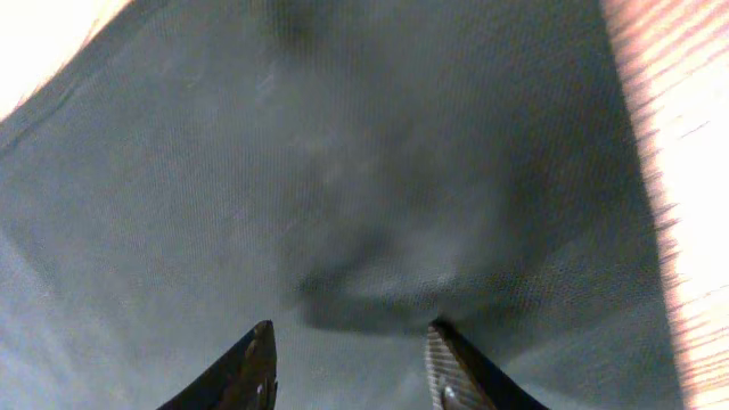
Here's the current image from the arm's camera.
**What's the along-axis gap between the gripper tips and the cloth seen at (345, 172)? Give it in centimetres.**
1 cm from the fingertips.

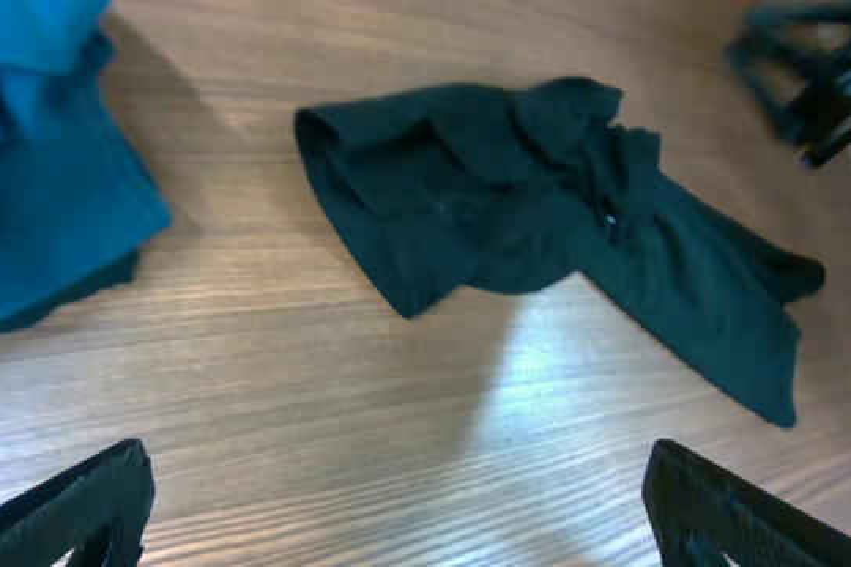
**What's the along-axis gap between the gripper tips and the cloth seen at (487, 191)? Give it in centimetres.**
35 cm from the fingertips.

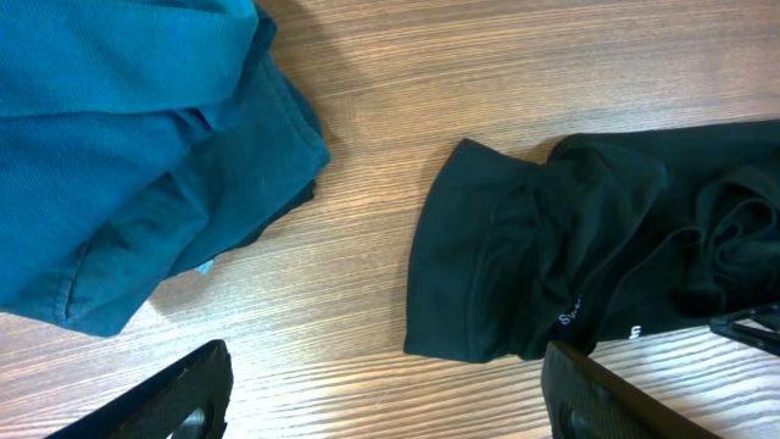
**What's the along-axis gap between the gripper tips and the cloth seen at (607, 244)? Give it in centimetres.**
21 cm from the fingertips.

